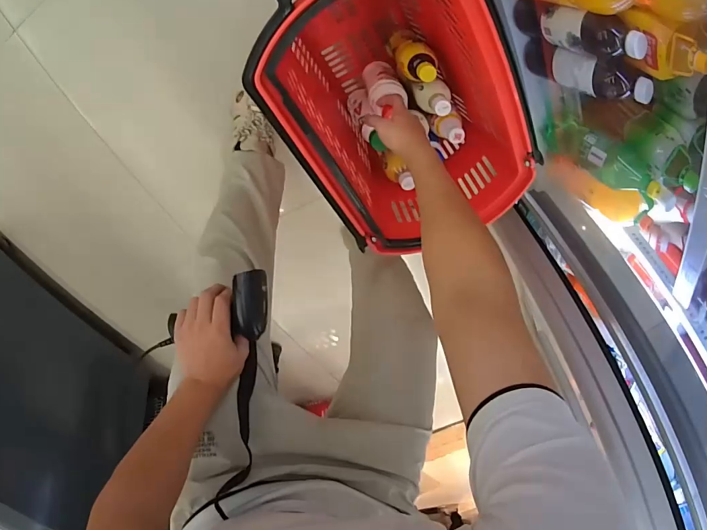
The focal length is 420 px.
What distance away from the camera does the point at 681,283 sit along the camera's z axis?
55.7cm

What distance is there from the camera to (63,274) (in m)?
1.071

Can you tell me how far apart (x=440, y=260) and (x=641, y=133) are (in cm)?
52.4

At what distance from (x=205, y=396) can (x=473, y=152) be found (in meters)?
0.620

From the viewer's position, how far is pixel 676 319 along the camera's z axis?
0.613 m

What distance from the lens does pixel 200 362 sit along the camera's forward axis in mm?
493

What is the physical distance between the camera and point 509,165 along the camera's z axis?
0.671m

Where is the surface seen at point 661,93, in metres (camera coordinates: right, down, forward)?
(0.571, -0.293, 0.548)

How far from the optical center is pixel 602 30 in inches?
18.05

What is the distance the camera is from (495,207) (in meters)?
0.701

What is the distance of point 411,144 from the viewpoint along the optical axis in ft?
1.694

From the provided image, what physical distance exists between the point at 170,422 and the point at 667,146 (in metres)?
0.855

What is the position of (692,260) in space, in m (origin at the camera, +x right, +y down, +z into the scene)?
(0.554, 0.005, 0.505)

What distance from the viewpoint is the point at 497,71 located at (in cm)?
51.2

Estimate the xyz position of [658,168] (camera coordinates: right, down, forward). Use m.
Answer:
(0.529, -0.151, 0.553)
